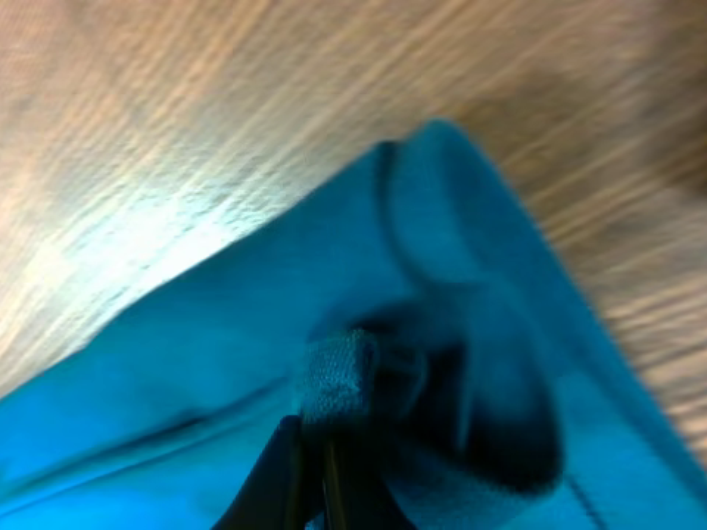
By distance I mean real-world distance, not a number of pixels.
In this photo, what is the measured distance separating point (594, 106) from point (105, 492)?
0.757ft

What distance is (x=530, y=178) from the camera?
0.342 feet

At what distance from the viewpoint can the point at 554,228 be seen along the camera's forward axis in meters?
0.105

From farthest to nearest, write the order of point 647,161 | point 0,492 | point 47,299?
point 0,492 → point 47,299 → point 647,161

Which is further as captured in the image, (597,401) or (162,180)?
(162,180)

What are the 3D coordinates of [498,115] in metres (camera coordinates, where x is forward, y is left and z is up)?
(0.103, -0.031, 0.032)

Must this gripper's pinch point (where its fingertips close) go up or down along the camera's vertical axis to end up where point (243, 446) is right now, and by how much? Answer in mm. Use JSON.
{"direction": "down", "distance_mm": 27}

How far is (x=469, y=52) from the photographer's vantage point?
0.333ft

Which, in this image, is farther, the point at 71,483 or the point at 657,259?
the point at 71,483

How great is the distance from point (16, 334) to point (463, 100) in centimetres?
21.1

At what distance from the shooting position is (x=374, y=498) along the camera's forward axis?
6.2cm

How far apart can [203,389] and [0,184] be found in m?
0.117

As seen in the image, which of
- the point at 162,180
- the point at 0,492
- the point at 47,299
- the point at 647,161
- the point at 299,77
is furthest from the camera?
the point at 0,492

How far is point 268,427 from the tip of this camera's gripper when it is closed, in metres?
0.063

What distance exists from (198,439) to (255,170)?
0.101 meters

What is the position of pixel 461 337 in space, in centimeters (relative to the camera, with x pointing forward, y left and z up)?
(11.1, -2.4, -1.7)

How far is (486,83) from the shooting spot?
4.02 inches

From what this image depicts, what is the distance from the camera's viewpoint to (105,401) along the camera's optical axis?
18.2cm

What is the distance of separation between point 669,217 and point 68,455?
0.242 metres

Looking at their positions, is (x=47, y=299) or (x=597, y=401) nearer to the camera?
(x=597, y=401)

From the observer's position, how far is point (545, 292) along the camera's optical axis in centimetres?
10.6

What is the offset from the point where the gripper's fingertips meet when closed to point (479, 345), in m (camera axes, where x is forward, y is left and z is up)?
(0.016, -0.035, 0.016)

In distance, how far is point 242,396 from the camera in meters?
0.151

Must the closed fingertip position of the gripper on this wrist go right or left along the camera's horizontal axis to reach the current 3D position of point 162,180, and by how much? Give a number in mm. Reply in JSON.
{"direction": "left", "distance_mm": 53}

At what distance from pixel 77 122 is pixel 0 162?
5.0 centimetres

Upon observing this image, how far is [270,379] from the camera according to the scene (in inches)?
5.54

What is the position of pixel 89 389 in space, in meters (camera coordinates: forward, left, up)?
(0.185, 0.106, -0.050)
